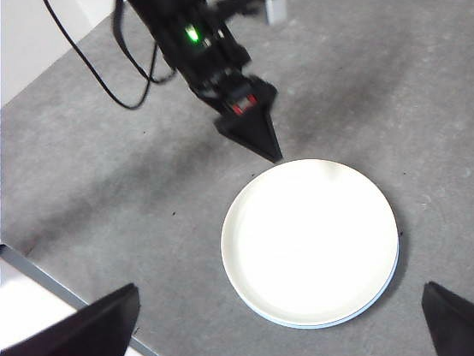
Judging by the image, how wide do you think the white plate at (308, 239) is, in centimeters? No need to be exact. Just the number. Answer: 21
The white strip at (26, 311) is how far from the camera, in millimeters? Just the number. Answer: 490
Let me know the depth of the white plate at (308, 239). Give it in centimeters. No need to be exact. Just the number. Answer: 47
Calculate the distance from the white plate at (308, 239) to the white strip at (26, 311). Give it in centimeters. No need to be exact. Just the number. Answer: 37
